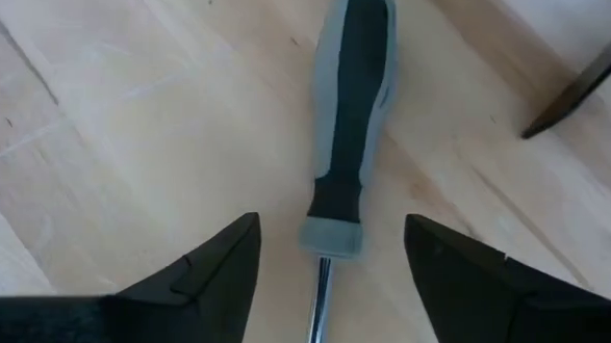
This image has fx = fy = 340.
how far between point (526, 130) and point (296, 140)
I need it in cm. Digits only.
9.9
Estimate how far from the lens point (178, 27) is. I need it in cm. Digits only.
14.1
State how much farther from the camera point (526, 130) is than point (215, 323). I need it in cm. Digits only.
7.8
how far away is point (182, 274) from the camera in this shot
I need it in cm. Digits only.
6.5
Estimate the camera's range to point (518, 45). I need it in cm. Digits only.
15.4
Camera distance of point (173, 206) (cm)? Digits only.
12.5
